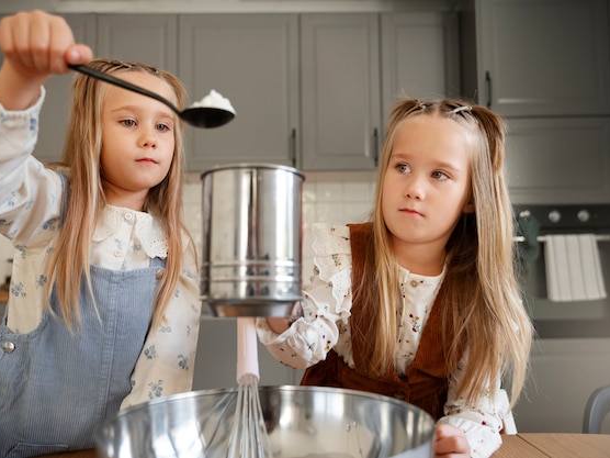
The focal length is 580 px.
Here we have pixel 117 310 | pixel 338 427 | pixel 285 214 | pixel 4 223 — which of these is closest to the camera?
pixel 285 214

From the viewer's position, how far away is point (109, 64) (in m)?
0.91

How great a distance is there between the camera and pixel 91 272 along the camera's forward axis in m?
0.83

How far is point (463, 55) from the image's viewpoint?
240 cm

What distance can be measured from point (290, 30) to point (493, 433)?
204 centimetres

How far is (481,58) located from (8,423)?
2017 mm

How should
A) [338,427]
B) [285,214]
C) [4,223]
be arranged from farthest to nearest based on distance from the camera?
1. [4,223]
2. [338,427]
3. [285,214]

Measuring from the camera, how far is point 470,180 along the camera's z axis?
0.91 meters

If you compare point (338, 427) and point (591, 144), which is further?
point (591, 144)

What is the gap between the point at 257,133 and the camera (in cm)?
237

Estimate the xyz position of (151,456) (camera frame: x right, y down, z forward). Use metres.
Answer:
(-0.12, 0.18, 0.47)

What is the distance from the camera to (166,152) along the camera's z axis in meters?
0.85

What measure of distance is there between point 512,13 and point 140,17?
1.49 metres

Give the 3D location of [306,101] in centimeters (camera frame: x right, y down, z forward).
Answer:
(1, -53, 239)

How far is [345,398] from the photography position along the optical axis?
51 cm

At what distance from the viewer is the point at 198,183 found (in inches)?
104

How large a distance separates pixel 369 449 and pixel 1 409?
1.90 feet

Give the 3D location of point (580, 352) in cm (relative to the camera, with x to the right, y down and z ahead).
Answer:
(98, 44, 208)

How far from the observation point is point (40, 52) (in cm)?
44

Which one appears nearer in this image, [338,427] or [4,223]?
[338,427]

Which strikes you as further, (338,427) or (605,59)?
(605,59)

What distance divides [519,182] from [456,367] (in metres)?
1.42

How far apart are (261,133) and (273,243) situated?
6.63 feet
